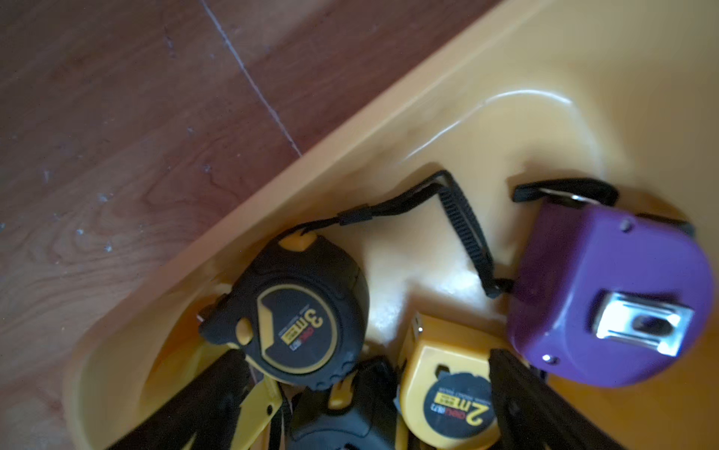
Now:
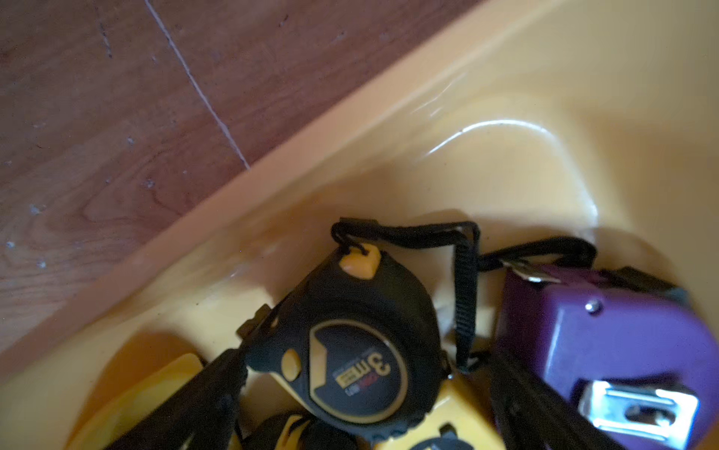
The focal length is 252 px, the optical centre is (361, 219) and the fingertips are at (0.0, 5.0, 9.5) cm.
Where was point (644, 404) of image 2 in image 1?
[649, 315]
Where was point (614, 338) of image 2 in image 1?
[636, 256]
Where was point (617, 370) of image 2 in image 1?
[633, 284]
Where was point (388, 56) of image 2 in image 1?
[417, 42]
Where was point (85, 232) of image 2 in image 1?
[148, 216]
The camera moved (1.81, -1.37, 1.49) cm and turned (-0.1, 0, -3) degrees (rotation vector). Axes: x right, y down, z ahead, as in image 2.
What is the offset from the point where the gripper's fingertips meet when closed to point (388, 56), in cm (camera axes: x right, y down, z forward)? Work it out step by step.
In image 1: (417, 42)
Lens distortion: small
With the camera's turn undone = (417, 42) rotated by (0.1, 0, 3) degrees = (426, 45)
Shift in x = 426 - 388 = 38 px
Pixels from centre = 426 - 361 = 65 px
Depth = (focal length * move right - pixels from centre * move ahead) / shift = (252 * 1.81 - 65 * 1.49) / 38 = (456.12 - 96.85) / 38 = 359.27 / 38 = 9.5 cm
Right of the camera ~ 1.0 cm
Down from the camera ~ -5.7 cm
Offset = (right, down, depth) - fingertips = (1.0, -5.7, 9.5) - (0.0, 5.0, 9.5) = (1.0, -10.7, 0.0) cm
Between the fingers? no
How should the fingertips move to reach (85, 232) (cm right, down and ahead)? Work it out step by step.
In image 1: (148, 216)
Lens distortion: small
With the camera's turn undone = (148, 216) rotated by (0.1, 0, 3) degrees = (148, 204)
Shift in x = 148 - 85 = 63 px
Pixels from centre = 148 - 361 = -213 px
Depth = (focal length * move right - pixels from centre * move ahead) / shift = (252 * 1.81 - (-213) * 1.49) / 63 = (456.12 - (-317.37)) / 63 = 773.49 / 63 = 12.3 cm
Right of the camera = (x - centre x) * depth / focal length = (85 - 361) * 12.3 / 252 = -13.5 cm
Down from the camera = (y - centre y) * depth / focal length = (232 - 219) * 12.3 / 252 = 0.6 cm
Offset = (right, down, depth) - fingertips = (-13.5, 0.6, 12.3) - (0.0, 5.0, 9.5) = (-13.5, -4.4, 2.8) cm
Between the fingers? no
